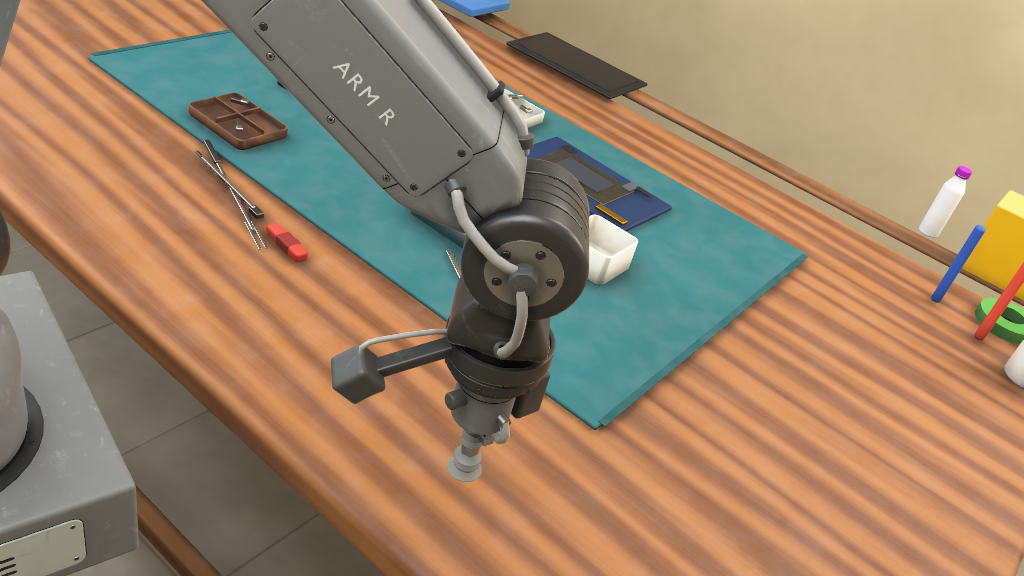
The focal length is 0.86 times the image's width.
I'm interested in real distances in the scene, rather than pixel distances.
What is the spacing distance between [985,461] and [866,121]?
1417mm

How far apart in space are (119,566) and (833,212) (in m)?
1.94

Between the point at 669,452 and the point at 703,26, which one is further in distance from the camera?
the point at 703,26

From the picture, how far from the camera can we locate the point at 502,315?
0.50 meters

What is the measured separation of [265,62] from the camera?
1.411 ft

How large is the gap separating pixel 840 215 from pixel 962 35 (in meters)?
0.55

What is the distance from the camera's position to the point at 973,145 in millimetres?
2165

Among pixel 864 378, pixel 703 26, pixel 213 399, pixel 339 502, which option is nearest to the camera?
pixel 339 502

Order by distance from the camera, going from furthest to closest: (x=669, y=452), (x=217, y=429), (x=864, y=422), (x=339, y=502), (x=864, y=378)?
(x=217, y=429) > (x=864, y=378) > (x=864, y=422) > (x=669, y=452) > (x=339, y=502)

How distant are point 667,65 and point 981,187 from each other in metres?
0.91

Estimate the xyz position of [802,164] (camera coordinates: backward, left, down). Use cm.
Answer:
(-245.6, -80.5, -34.2)

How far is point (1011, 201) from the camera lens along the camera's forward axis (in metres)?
1.42

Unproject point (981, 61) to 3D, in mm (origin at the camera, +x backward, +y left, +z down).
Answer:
(-2090, -1108, -535)

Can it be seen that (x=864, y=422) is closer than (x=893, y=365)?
Yes

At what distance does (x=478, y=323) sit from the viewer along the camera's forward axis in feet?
1.68

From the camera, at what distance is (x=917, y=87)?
2.20 metres

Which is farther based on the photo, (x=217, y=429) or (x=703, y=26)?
(x=703, y=26)

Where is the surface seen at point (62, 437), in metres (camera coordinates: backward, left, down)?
(-0.689, 0.350, 0.116)

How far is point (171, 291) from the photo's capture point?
101.7 cm

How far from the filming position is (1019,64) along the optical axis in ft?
6.70

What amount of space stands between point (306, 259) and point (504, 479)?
1.321 ft

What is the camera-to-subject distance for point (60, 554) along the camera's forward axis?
66.3cm

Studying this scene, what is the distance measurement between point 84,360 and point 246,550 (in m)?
0.60
